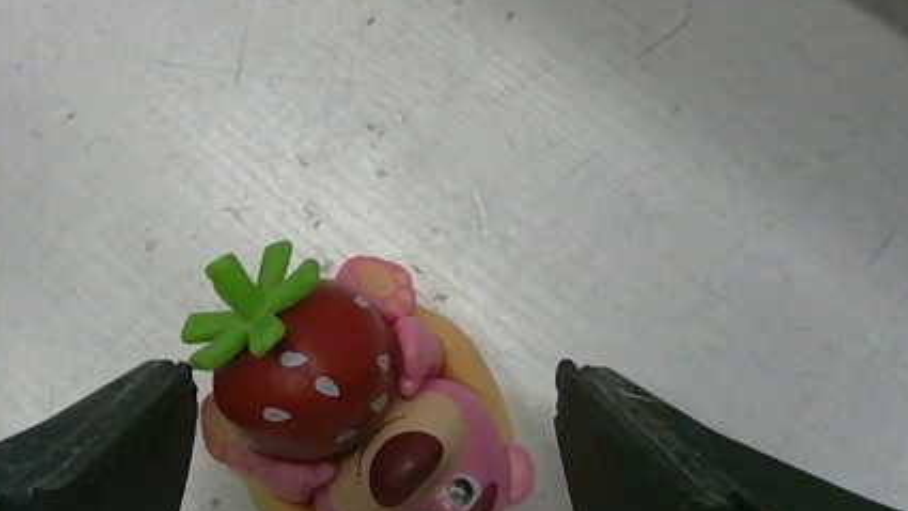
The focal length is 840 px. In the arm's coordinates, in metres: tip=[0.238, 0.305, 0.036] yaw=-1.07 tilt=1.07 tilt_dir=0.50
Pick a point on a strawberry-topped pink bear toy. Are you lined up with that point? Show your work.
Strawberry-topped pink bear toy: pixel (355, 430)
Where the gripper would land if lowered straight down: (363, 351)
Gap right in the image ~ 0.000 m
Gap up in the image ~ -0.013 m
Image right, in the arm's axes = (cos(yaw), sin(yaw)) = (cos(-1.07), sin(-1.07)) = (0.480, -0.877)
Image up, in the arm's axes = (-sin(yaw), cos(yaw)) = (0.877, 0.480)
Move = gap right * image right + gap up * image up = 0.000 * (0.480, -0.877) + (-0.013) * (0.877, 0.480) = (-0.011, -0.006) m
Goal = tip + move = (0.238, 0.305) + (-0.011, -0.006) = (0.227, 0.299) m
Length of the move = sqrt((-0.011)**2 + (-0.006)**2) = 0.013 m
Lined up (within 0.02 m)? 0.013 < 0.02, so yes
